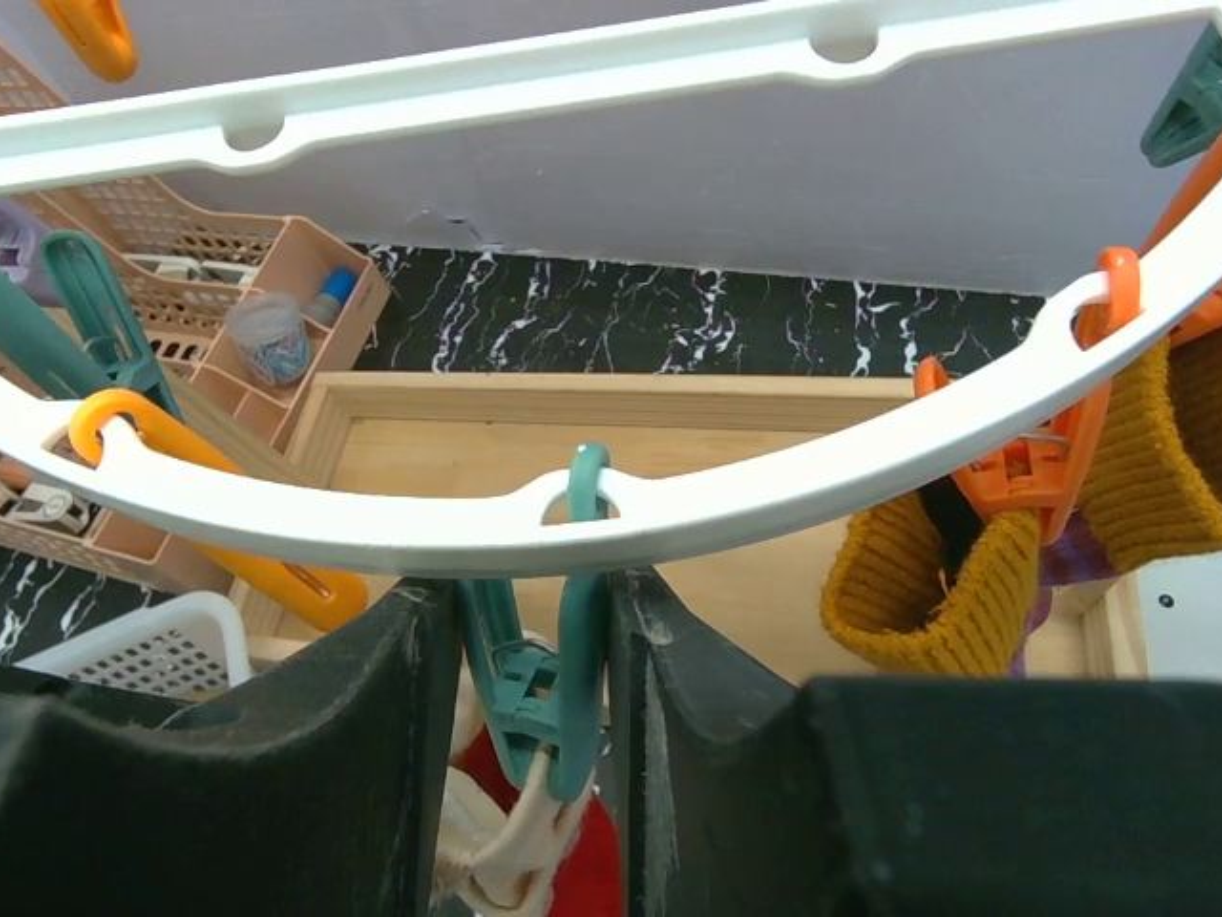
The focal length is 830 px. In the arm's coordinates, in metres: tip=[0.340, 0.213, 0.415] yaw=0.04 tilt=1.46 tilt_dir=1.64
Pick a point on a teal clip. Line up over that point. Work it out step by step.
Teal clip: at (537, 686)
Where the gripper would land: (735, 860)
Error right in the image ~ 0.001 m
Error up in the image ~ -0.021 m, ignoring height (the point only appears above the landing spot because of the viewpoint)
Image right, in the arm's axes = (cos(yaw), sin(yaw)) = (cos(0.04), sin(0.04)) = (0.999, 0.040)
Image up, in the arm's axes = (-sin(yaw), cos(yaw)) = (-0.040, 0.999)
Move = error right * image right + error up * image up = 0.001 * (0.999, 0.040) + (-0.021) * (-0.040, 0.999) = (0.002, -0.021) m
New position = tip + move = (0.340, 0.213) + (0.002, -0.021) = (0.342, 0.192) m
Length of the move = sqrt(0.002**2 + (-0.021)**2) = 0.021 m
Lined up already (within 0.02 m)? 0.021 >= 0.02, so no
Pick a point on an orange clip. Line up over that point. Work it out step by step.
Orange clip: at (1028, 476)
Where the gripper would land: (735, 860)
Error right in the image ~ 0.095 m
Error up in the image ~ 0.021 m
Image right, in the arm's axes = (cos(yaw), sin(yaw)) = (cos(0.04), sin(0.04)) = (0.999, 0.040)
Image up, in the arm's axes = (-sin(yaw), cos(yaw)) = (-0.040, 0.999)
Move = error right * image right + error up * image up = 0.095 * (0.999, 0.040) + 0.021 * (-0.040, 0.999) = (0.094, 0.025) m
New position = tip + move = (0.340, 0.213) + (0.094, 0.025) = (0.434, 0.238) m
Length of the move = sqrt(0.094**2 + 0.025**2) = 0.097 m
Lined up already (within 0.02 m)? 0.097 >= 0.02, so no
